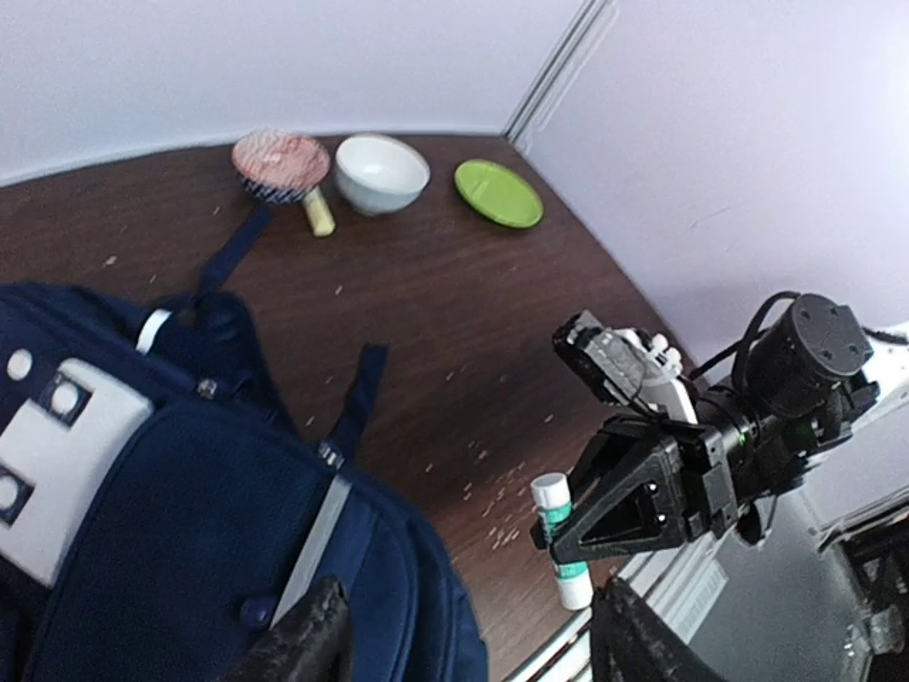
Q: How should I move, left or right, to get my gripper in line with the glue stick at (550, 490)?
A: Right.
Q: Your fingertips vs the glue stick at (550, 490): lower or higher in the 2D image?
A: Lower.
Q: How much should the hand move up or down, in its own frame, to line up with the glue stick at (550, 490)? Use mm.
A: Down by 79mm.
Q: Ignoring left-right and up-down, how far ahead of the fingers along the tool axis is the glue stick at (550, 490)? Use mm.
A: 131mm.
